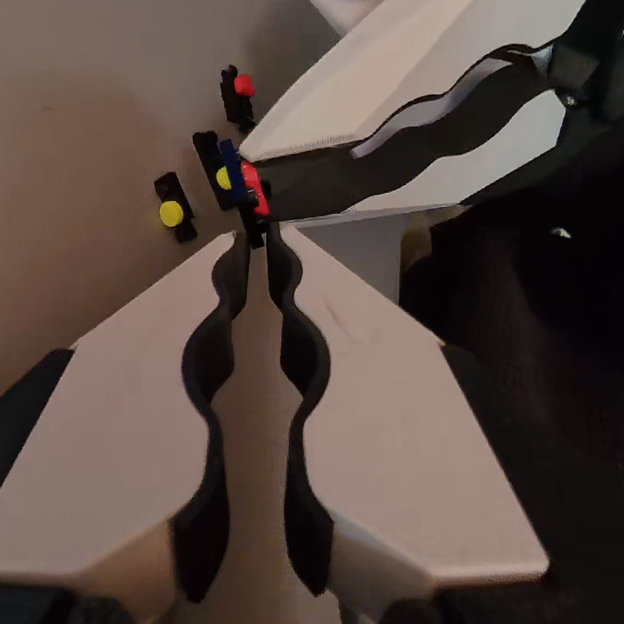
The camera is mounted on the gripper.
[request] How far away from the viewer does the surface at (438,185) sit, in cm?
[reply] 16.9
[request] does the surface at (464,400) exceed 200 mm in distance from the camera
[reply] No
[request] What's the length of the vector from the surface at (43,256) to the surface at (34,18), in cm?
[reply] 7.4
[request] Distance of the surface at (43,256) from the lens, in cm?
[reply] 15.2
